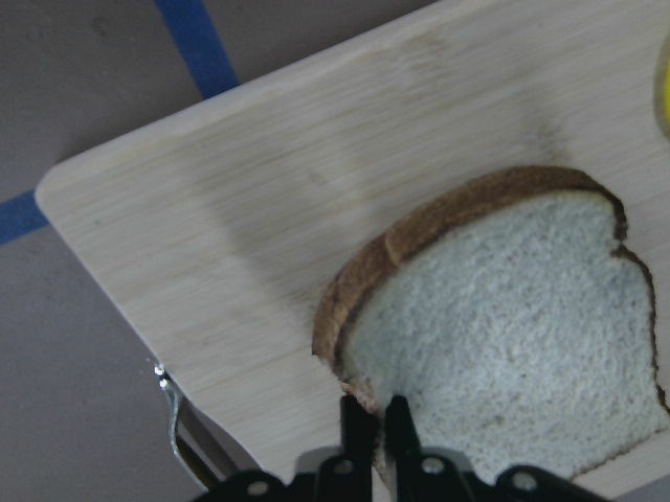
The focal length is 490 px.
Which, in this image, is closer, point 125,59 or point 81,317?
point 125,59

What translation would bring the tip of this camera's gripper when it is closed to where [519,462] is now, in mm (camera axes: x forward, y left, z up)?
(12, -53, -18)

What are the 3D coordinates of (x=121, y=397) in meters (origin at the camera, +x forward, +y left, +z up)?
(0.156, 0.069, -0.047)

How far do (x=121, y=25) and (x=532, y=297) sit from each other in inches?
4.84

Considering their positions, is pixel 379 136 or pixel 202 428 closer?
pixel 379 136

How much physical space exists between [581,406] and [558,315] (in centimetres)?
4.5

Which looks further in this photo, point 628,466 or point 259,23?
point 628,466

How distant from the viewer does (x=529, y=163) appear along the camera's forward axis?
0.129 m

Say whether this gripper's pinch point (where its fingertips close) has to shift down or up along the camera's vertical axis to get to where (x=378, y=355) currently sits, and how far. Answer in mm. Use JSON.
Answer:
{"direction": "up", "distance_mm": 29}

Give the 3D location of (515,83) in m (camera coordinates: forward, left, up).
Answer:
(0.117, -0.043, 0.041)

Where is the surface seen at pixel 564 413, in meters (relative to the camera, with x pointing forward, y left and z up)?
(0.165, -0.077, -0.055)

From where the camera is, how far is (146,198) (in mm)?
112

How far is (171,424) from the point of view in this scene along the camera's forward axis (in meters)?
0.165

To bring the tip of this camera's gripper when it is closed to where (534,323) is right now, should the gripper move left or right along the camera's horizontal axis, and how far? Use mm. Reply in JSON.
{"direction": "right", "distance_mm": 46}

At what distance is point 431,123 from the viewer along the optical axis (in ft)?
0.387

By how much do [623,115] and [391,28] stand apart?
0.068 metres

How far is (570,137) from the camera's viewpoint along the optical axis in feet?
0.419

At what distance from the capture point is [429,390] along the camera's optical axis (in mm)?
146

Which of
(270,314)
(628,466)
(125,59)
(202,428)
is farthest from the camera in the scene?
(628,466)

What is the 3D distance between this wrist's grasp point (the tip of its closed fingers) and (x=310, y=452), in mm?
24

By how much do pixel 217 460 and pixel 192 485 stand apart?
0.055ft

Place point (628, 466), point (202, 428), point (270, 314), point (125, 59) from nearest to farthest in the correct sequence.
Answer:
point (125, 59), point (270, 314), point (202, 428), point (628, 466)

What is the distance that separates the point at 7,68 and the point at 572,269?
0.481 feet

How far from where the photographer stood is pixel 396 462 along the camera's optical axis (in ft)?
0.398

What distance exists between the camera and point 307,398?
154 millimetres

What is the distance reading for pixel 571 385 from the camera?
0.158 m

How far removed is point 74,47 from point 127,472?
142mm
